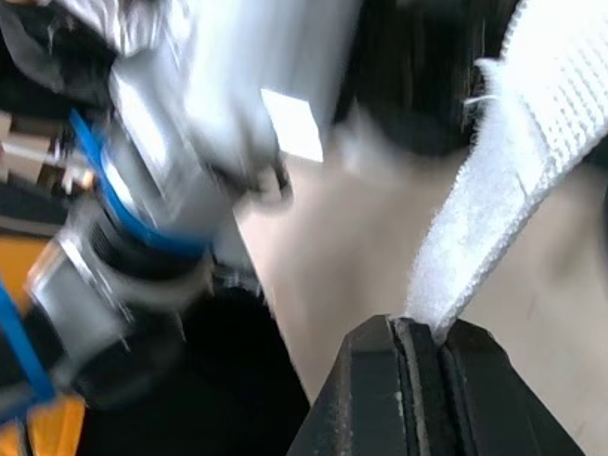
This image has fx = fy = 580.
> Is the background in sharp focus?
No, it's blurry.
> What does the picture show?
A dark gripper holds a piece of white textured fabric above a beige surface, with a blurry grey and black robot arm with blue bands on the left.
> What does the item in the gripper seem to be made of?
It seems to be made of woven or knitted fabric.
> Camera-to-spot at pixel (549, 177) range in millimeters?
66 mm
